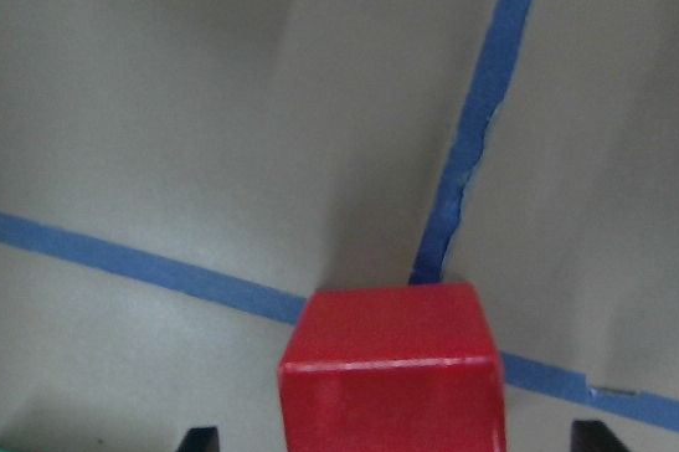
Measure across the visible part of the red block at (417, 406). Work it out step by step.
True size ≈ 4.8 cm
Endpoints: (281, 411), (502, 404)
Size in pixels = √((502 − 281)² + (411 − 404)²) = 221 px
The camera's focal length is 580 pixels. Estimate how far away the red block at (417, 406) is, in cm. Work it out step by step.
Depth = focal length × true size / size in pixels = 580 × 4.8 / 221 = 12.6 cm
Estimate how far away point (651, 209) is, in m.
0.16
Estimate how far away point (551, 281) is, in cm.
16.6
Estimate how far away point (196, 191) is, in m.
0.17
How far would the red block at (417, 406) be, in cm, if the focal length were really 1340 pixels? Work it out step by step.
Depth = focal length × true size / size in pixels = 1340 × 4.8 / 221 = 29.1 cm
